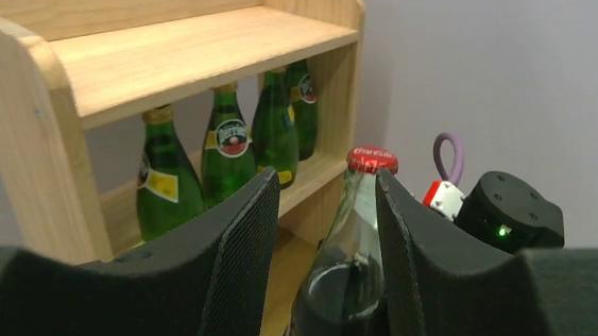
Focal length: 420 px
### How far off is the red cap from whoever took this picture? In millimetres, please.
212 mm.

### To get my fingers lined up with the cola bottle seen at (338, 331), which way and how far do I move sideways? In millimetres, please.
4 mm to the right.

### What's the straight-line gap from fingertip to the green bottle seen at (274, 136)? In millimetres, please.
415 mm.

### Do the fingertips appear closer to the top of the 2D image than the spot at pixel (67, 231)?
Yes.

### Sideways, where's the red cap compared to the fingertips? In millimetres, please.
19 mm to the right.

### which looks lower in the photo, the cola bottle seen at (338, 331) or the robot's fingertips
The cola bottle seen at (338, 331).

